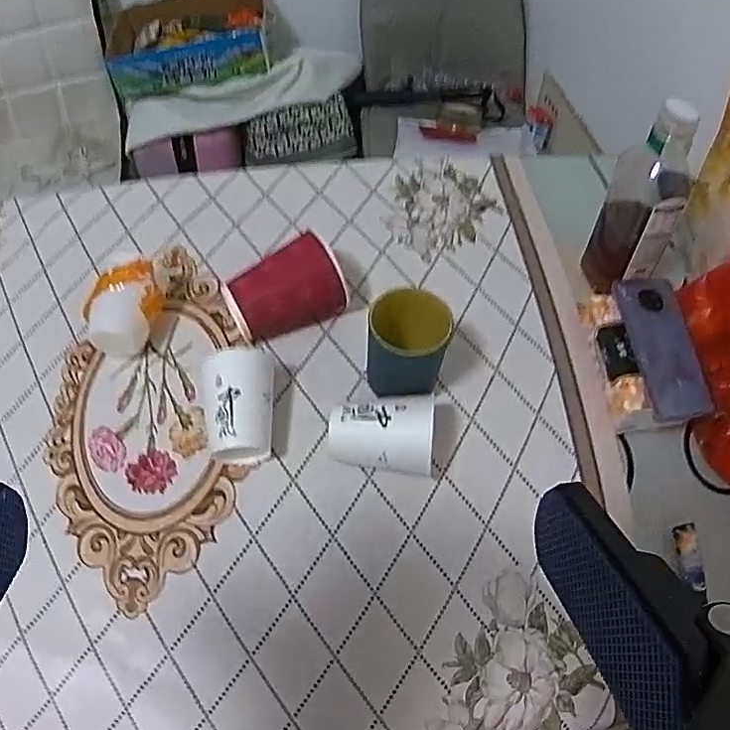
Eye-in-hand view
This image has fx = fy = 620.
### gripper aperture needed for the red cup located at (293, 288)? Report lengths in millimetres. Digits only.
84

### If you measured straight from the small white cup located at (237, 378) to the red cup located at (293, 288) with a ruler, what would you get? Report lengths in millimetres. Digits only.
117

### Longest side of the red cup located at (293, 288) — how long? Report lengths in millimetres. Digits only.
121

